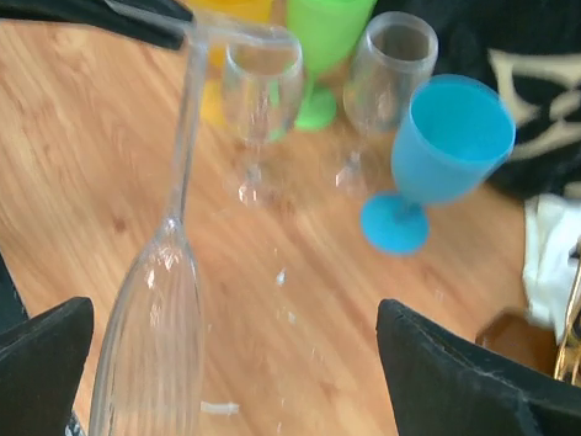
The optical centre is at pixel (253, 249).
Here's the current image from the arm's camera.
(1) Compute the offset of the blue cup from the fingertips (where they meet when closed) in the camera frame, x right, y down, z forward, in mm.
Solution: (182, -118, 264)
